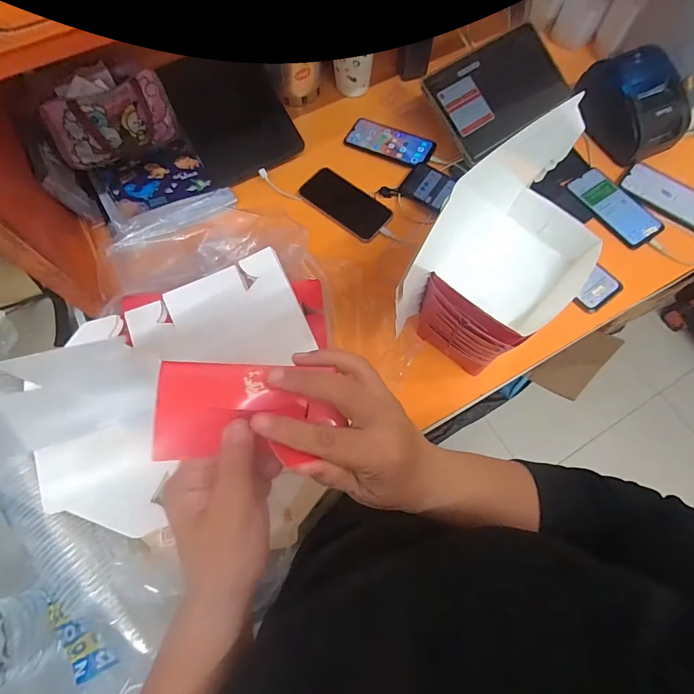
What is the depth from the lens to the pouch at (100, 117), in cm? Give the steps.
Edge pixels: (48, 133), (164, 87)
Physical size parallel to the image plane ~ 20.5 cm
Size in pixels = sqrt((164 - 48)**2 + (133 - 87)**2) = 125 px
Focal length ~ 380 px
Distance = focal length * physical size / size in pixels = 380 * 20.5 / 125 = 62.3 cm
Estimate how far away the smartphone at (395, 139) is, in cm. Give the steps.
Edge pixels: (349, 131), (431, 157)
Physical size parallel to the image plane ~ 16.4 cm
Size in pixels = sqrt((431 - 349)**2 + (157 - 131)**2) = 86 px
Distance = focal length * physical size / size in pixels = 380 * 16.4 / 86 = 72.5 cm
